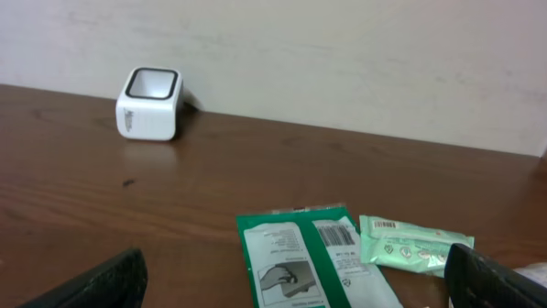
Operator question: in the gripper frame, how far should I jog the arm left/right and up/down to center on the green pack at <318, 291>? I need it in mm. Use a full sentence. It's 24 mm right and 142 mm down in the gripper's frame.
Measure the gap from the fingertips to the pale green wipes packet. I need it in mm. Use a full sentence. Measured from the fingertips, the pale green wipes packet is 255 mm away.
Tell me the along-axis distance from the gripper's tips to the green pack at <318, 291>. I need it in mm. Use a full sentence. In the gripper's forward direction, the gap from the tips to the green pack at <318, 291> measures 121 mm.
